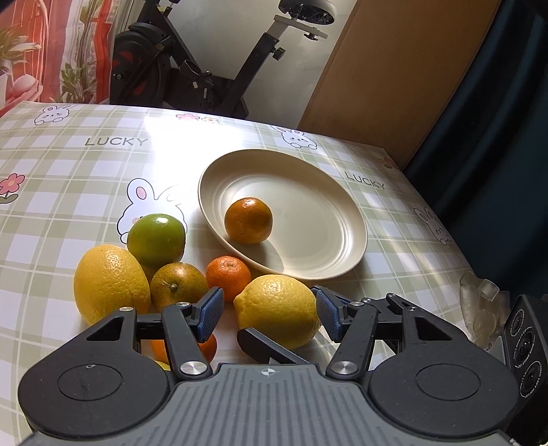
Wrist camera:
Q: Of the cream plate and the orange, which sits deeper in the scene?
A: The cream plate
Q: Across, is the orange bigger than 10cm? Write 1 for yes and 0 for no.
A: 0
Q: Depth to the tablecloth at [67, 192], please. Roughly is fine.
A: 21cm
